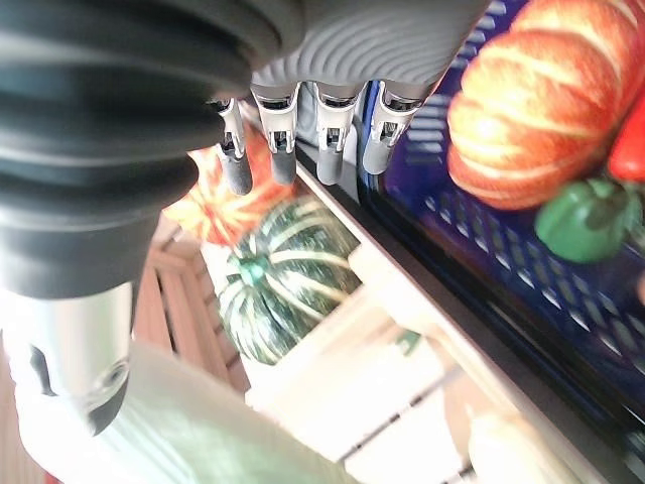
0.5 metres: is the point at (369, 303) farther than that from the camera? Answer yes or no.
No.
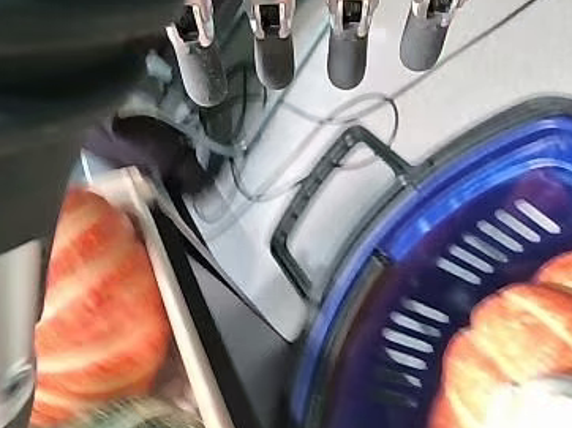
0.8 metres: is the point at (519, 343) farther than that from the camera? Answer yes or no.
No.
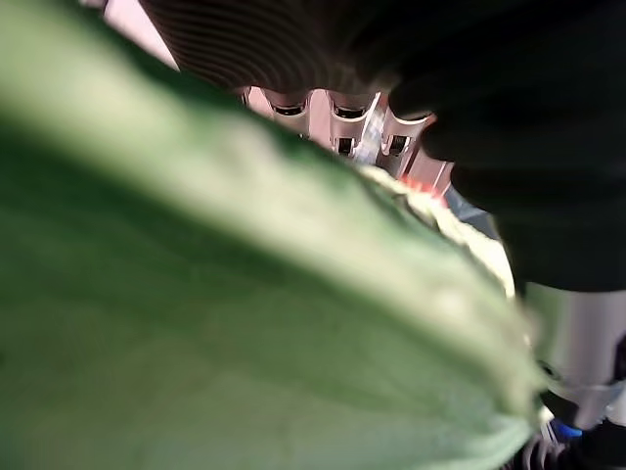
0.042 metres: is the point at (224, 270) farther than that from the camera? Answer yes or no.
Yes.
